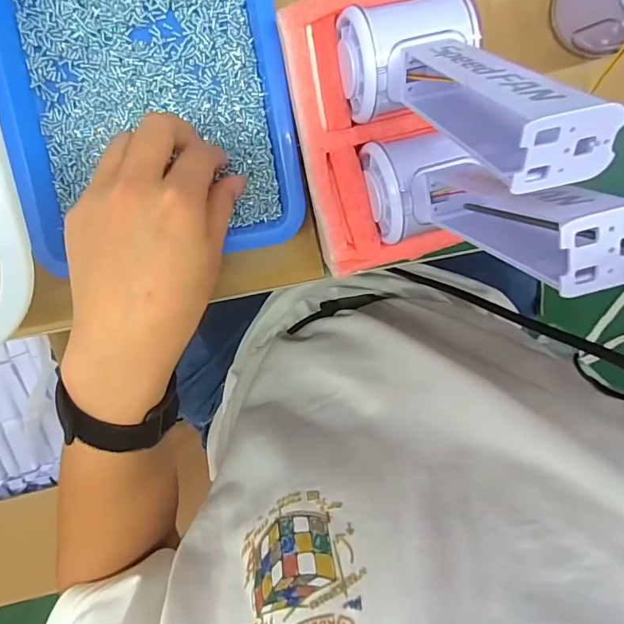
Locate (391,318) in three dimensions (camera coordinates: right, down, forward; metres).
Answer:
(0.064, 0.001, 0.415)

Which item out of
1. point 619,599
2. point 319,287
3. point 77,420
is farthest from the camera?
point 319,287

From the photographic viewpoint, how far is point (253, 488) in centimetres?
30.4

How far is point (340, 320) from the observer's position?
401mm

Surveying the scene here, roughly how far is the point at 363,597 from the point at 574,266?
163 millimetres

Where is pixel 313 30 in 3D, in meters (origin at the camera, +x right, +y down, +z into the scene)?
(0.000, -0.149, 0.227)

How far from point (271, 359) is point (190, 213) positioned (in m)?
0.217

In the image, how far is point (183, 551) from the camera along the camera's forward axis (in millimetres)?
288

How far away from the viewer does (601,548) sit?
0.226 meters

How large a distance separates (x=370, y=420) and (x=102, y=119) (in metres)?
0.260

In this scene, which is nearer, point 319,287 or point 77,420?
point 77,420

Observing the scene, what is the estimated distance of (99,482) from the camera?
0.901 feet

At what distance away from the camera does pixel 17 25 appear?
0.235m

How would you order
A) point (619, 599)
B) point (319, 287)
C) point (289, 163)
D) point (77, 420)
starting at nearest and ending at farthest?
1. point (619, 599)
2. point (77, 420)
3. point (289, 163)
4. point (319, 287)

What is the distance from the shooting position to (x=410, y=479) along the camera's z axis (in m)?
0.275

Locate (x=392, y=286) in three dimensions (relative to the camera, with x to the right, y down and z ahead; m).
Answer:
(0.077, -0.031, 0.494)

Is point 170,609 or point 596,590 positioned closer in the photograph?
point 596,590

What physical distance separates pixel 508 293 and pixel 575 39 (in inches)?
12.48

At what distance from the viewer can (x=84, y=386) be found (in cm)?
22.5

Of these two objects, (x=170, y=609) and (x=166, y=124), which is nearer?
(x=166, y=124)

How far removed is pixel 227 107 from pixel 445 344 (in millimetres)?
252

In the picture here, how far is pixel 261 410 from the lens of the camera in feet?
1.224

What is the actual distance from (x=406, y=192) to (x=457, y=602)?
0.579ft
